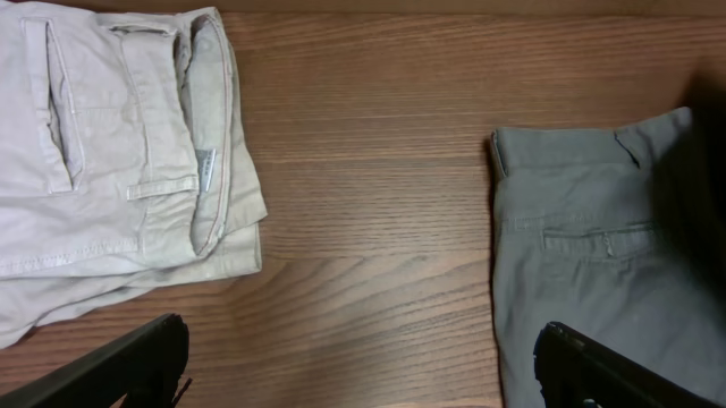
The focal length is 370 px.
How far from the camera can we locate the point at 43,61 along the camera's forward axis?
0.286 metres

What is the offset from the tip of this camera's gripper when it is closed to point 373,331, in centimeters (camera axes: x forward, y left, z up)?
(21.2, -0.9, -7.2)

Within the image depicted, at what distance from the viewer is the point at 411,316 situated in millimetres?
313

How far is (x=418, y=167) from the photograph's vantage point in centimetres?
34.7

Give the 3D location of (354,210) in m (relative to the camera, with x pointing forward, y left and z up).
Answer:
(0.333, 0.009, -0.005)

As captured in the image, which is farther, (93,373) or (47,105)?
(47,105)

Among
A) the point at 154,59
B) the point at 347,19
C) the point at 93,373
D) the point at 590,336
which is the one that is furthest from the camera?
the point at 347,19

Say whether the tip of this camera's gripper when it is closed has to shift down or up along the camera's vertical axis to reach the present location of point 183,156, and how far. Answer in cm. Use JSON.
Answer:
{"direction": "up", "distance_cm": 7.3}

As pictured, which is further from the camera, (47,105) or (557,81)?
(557,81)

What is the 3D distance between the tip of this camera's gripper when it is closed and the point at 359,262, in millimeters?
227

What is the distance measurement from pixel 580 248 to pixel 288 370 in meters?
0.280

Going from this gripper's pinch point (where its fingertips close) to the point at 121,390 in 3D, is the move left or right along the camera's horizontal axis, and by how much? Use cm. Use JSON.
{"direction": "left", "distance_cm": 4.6}

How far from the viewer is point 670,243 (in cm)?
33.9

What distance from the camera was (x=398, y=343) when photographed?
30.7 cm

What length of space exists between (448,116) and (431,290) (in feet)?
0.557

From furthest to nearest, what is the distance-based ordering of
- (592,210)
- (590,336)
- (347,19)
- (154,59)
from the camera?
(347,19)
(592,210)
(590,336)
(154,59)

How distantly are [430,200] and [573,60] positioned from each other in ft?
0.745

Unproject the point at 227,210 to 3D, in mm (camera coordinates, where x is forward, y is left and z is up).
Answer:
(300, 111, -4)

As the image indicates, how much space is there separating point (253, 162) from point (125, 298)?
0.151 meters

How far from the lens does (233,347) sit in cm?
29.7

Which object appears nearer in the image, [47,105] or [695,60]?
[47,105]

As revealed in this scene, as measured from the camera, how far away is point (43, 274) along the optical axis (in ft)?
0.844

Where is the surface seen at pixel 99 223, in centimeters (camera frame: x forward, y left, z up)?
(27.1, 19.7, -1.4)

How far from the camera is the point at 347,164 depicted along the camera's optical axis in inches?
13.51

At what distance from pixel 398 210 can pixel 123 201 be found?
0.227 meters

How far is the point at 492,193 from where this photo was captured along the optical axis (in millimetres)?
346

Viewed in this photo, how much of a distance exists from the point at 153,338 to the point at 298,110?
0.298 m
